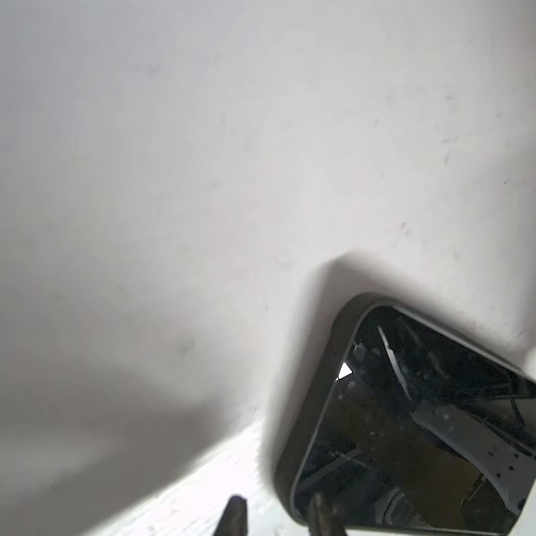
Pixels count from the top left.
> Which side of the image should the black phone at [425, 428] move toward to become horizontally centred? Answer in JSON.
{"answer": "left"}
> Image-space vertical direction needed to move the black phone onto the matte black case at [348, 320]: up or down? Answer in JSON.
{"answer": "up"}
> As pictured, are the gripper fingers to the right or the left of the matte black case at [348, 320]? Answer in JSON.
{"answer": "left"}
